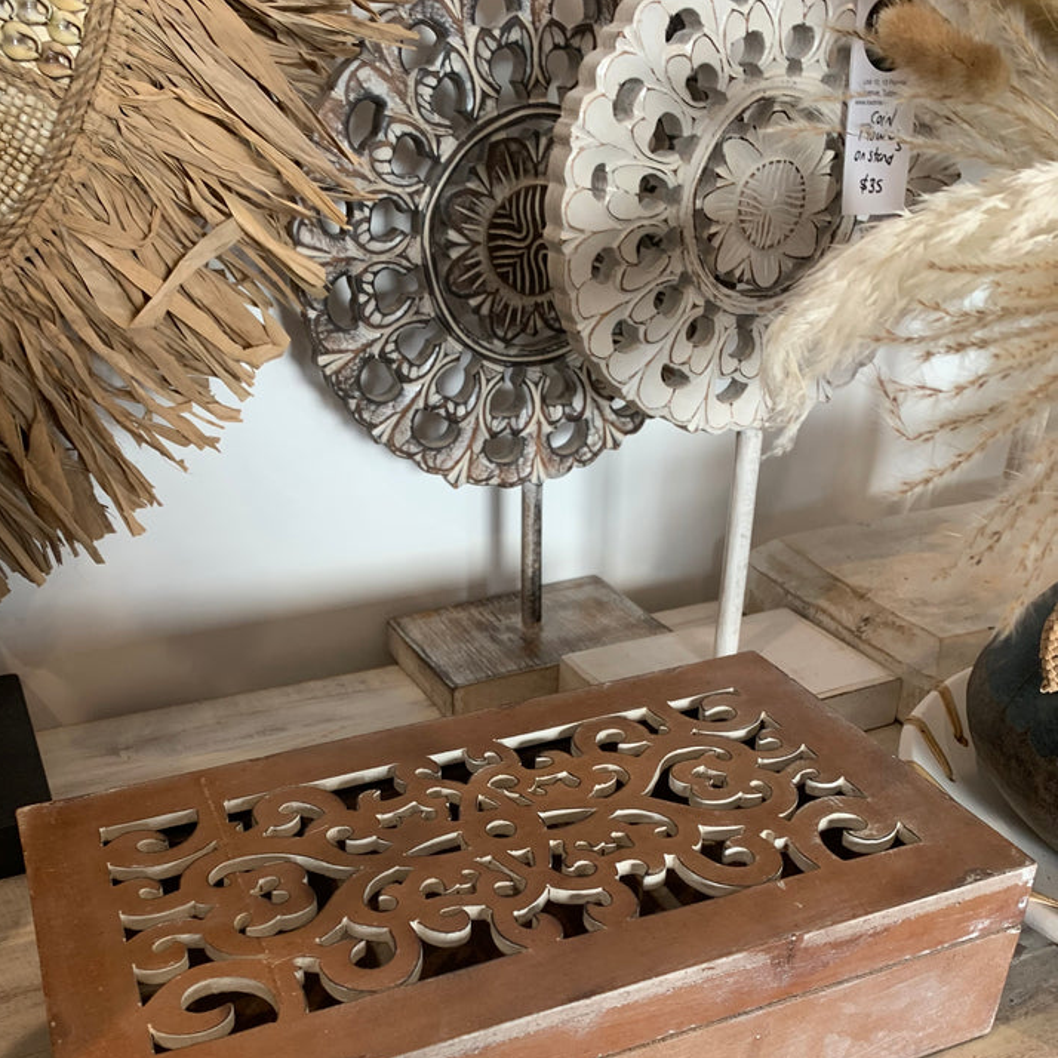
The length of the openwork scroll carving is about twenty-four centimetres.
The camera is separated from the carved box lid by fifty-eight centimetres.
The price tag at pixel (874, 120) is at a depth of seventy centimetres.
